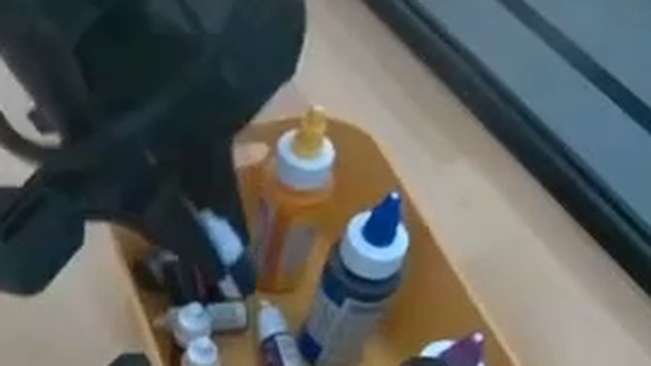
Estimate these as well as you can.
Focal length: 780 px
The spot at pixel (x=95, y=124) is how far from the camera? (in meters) Approx. 0.268 m.
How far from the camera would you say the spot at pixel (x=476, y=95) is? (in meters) Approx. 0.559 m.
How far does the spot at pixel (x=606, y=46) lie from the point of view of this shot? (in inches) Approx. 89.4 in.
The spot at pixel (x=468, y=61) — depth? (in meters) Approx. 0.569 m.
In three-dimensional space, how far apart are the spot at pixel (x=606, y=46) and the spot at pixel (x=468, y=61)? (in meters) Approx. 1.836 m.
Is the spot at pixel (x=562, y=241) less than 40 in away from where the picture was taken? Yes.
